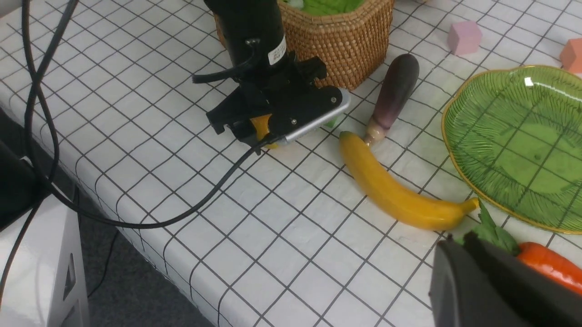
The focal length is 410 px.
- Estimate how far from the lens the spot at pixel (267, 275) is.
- 460 millimeters
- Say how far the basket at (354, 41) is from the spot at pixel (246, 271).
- 316 millimeters
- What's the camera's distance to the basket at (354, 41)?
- 530 millimeters
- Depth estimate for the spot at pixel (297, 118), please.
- 409 millimeters
